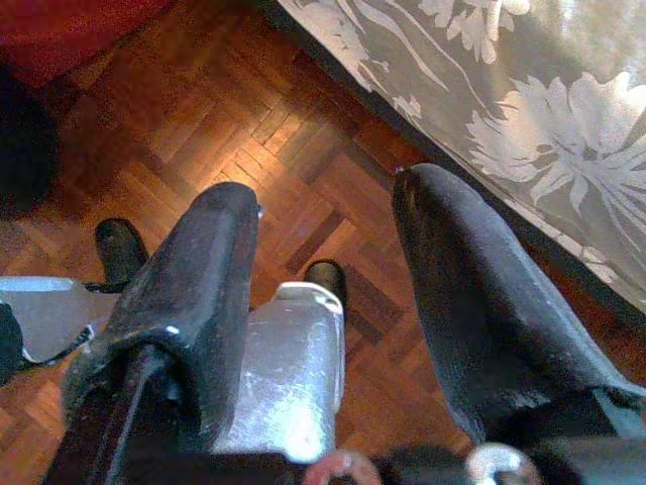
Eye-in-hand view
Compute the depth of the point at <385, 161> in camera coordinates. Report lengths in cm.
Approximately 64.5 centimetres.
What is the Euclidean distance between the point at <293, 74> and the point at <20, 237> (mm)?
Straight line: 525 millimetres.
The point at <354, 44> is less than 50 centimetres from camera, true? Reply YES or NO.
YES
